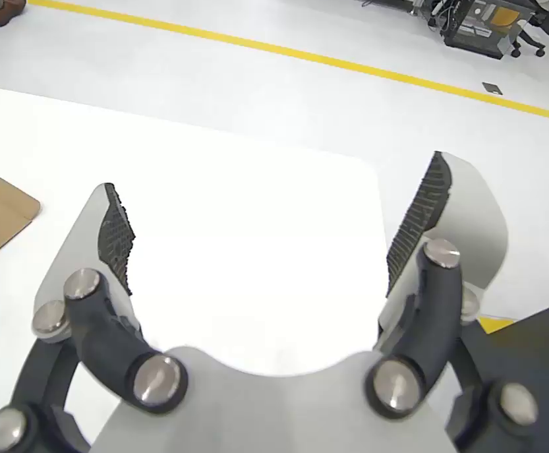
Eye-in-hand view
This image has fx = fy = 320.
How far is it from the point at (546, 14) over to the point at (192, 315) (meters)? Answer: 3.515 m.
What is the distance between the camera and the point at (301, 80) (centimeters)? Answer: 166.2 cm.
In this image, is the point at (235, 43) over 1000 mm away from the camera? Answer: Yes.
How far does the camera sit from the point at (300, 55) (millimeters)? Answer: 1794 mm.
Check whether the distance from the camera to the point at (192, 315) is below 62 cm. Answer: Yes.
